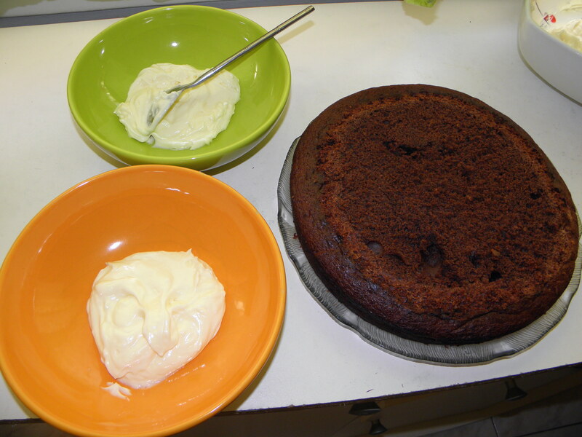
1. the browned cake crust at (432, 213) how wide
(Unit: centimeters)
Something like 23.7 centimeters.
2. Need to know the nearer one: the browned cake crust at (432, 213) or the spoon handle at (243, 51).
Closer: the browned cake crust
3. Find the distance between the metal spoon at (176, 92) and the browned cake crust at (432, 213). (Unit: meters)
0.241 meters
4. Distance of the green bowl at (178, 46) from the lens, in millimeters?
The camera is 571 millimeters from the green bowl at (178, 46).
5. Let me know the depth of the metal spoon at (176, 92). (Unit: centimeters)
51.4 centimeters or so.
